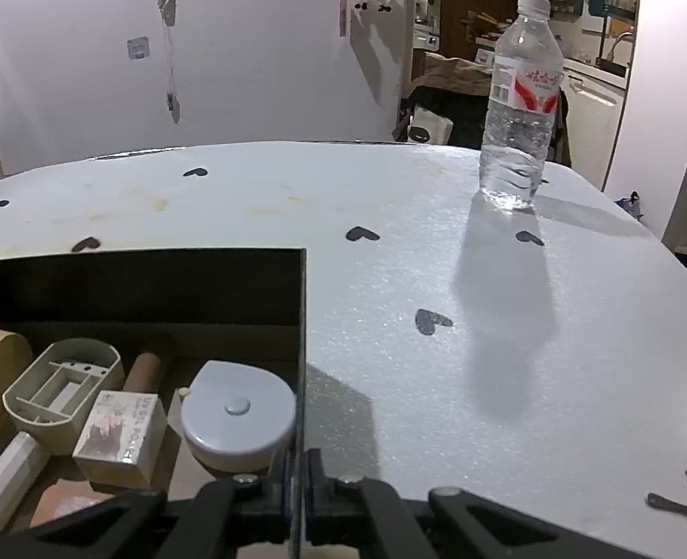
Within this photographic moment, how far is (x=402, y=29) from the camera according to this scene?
986 mm

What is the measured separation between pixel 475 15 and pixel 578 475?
10.968 ft

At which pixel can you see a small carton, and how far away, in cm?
(121, 434), 15.8 cm

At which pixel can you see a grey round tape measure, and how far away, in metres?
(238, 422), 0.176 metres

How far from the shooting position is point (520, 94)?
37.8 centimetres

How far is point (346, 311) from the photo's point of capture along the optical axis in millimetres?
275

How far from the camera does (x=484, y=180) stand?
0.450 metres

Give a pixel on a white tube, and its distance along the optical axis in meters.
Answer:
[7, 482], 0.132 meters

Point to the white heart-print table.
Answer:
(411, 293)

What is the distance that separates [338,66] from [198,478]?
107.4 cm

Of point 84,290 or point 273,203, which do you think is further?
point 273,203

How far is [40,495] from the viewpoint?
0.146 meters

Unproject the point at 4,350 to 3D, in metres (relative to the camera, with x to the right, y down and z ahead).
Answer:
(-0.172, 0.030, 0.177)

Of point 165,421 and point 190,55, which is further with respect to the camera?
point 190,55

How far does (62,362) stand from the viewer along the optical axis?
19.8 centimetres

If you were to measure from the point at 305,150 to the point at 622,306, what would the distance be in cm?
39.8

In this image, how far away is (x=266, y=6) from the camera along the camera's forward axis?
92.8 centimetres

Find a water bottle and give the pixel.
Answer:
(521, 108)

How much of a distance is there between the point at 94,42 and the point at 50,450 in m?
1.121

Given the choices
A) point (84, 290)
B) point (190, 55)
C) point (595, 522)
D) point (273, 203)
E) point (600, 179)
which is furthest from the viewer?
point (600, 179)

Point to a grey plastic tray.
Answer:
(64, 392)

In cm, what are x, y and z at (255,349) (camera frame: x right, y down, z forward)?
(-4.4, 3.5, 22.1)

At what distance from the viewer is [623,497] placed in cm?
17.0
